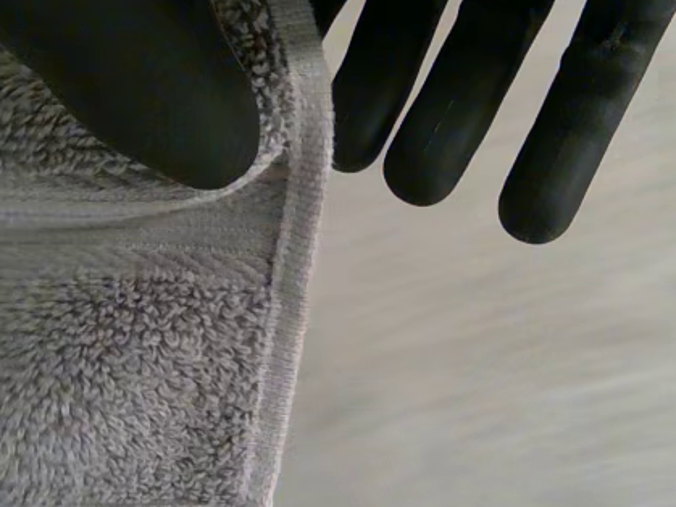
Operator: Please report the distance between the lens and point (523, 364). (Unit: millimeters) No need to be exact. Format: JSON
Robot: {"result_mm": 547}
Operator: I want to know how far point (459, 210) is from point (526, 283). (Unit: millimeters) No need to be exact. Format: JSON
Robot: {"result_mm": 83}
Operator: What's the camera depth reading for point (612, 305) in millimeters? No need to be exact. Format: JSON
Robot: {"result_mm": 521}
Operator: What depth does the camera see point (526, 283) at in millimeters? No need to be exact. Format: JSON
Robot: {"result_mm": 524}
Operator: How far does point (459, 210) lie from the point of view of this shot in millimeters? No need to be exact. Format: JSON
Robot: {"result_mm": 515}
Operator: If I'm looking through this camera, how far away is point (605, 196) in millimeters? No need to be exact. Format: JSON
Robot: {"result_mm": 492}
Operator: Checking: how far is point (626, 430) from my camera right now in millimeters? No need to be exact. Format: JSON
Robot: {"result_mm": 556}
